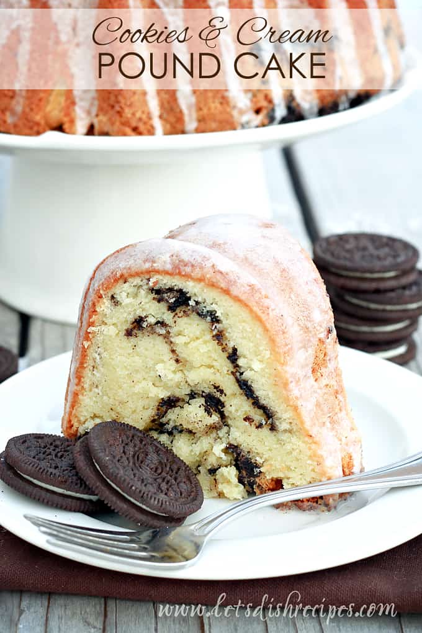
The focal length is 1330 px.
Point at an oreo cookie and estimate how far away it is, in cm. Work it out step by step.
Position in the image: (138, 475)
Endpoints: (82, 439), (195, 511)
Span in pixels = √((195 - 82)² + (511 - 439)²) = 134 px
Real span ≈ 4.5 cm
Depth = focal length × real span / span in pixels = 1330 × 4.5 / 134 = 44.7 cm
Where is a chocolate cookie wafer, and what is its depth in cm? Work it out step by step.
Position in the image: (115, 494)
Endpoints: (73, 451), (175, 526)
Span in pixels = √((175 - 73)² + (526 - 451)²) = 127 px
Real span ≈ 4.2 cm
Depth = focal length × real span / span in pixels = 1330 × 4.2 / 127 = 44.0 cm
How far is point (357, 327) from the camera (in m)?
0.635
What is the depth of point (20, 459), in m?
0.447
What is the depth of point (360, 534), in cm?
43.5
